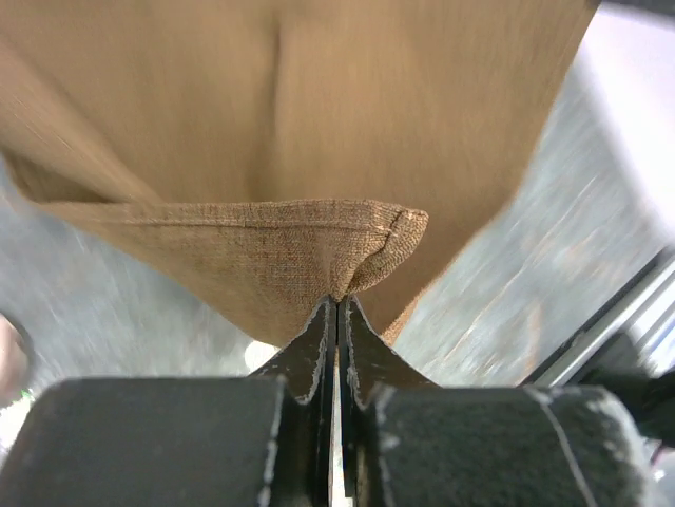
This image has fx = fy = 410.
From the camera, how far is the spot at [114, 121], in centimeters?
Around 25.1 cm.
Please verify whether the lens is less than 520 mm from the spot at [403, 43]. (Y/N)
Y.
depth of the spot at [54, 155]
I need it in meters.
Roughly 0.223 m from the viewpoint.
